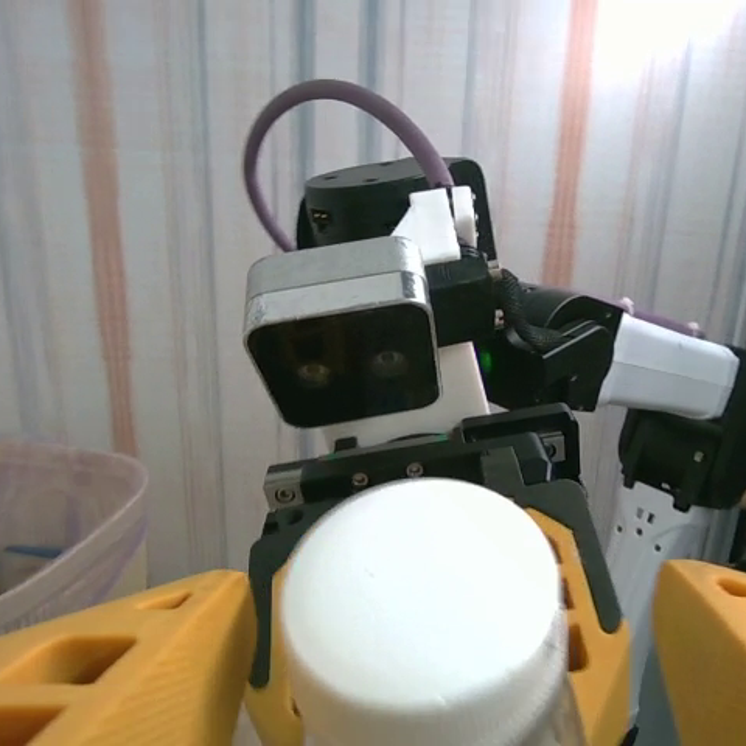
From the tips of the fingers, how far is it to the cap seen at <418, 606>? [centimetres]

1.9 centimetres.

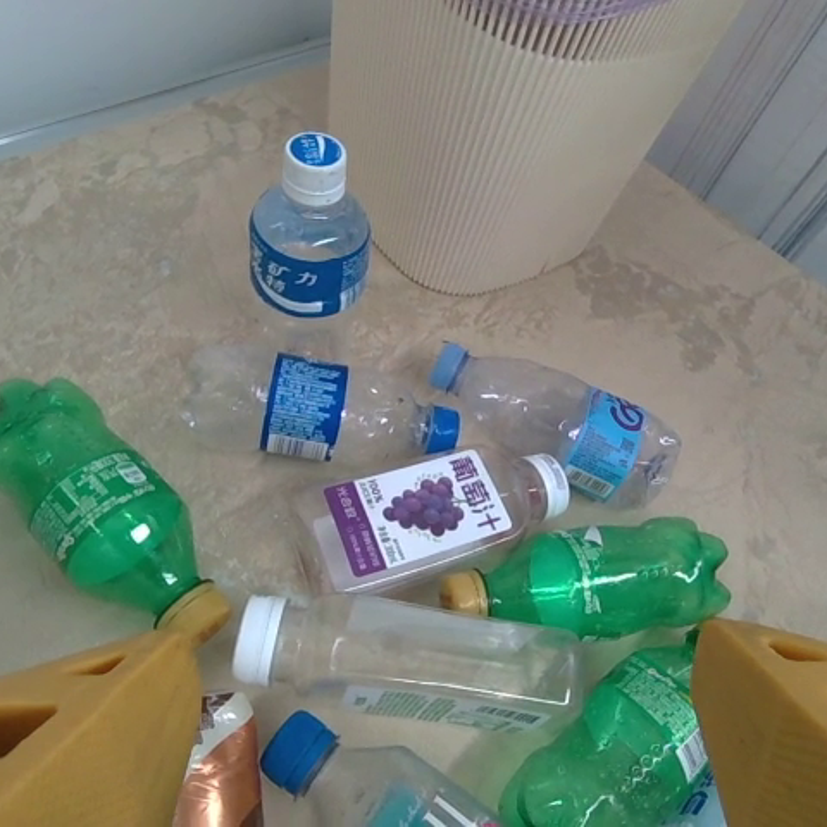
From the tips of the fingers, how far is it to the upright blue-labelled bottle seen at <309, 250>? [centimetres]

28.1 centimetres.

